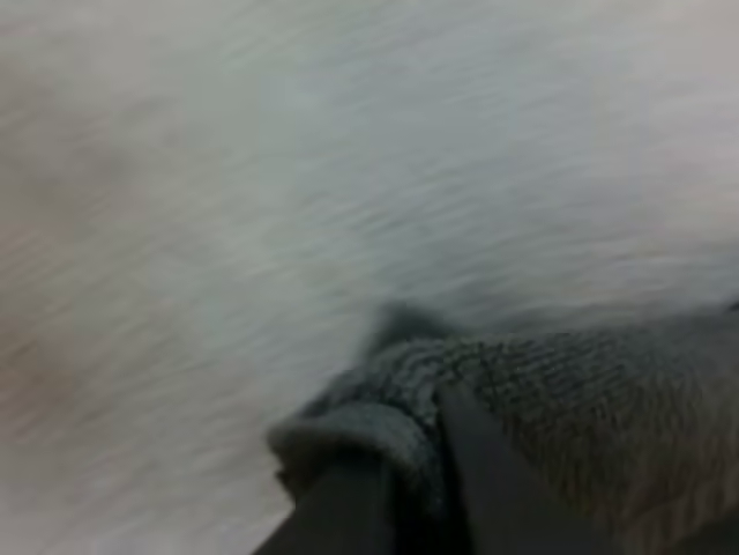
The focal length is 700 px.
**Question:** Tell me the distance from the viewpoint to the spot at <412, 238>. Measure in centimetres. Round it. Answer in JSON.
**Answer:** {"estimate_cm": 29}

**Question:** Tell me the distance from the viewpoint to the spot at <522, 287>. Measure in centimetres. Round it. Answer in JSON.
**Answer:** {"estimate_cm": 28}

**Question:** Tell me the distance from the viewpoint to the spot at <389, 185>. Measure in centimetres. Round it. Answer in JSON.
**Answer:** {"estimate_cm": 29}

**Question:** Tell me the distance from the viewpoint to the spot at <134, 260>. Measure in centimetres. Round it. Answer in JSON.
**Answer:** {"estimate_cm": 29}

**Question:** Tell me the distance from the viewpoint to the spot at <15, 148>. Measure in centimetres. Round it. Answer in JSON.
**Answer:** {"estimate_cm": 31}

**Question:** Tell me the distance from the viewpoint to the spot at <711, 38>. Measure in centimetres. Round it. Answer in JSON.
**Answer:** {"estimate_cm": 29}

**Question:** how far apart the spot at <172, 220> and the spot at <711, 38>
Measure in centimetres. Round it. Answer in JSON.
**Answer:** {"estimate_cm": 24}

